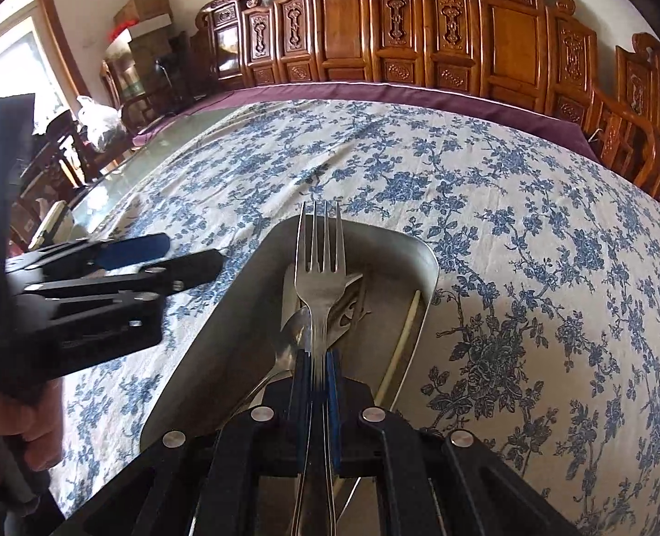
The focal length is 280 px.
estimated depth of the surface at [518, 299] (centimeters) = 20
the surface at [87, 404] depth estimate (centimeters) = 18
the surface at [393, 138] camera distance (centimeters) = 39
